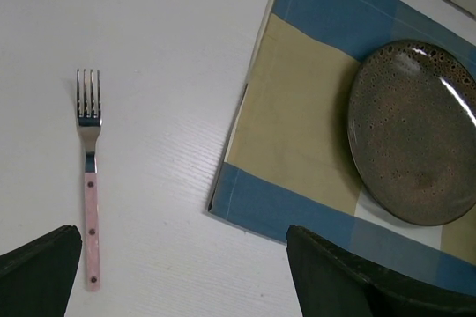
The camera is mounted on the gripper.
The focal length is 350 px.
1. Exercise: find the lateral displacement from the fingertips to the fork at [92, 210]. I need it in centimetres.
9.6 centimetres to the left
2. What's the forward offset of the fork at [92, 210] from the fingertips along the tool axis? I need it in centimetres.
around 12.0 centimetres
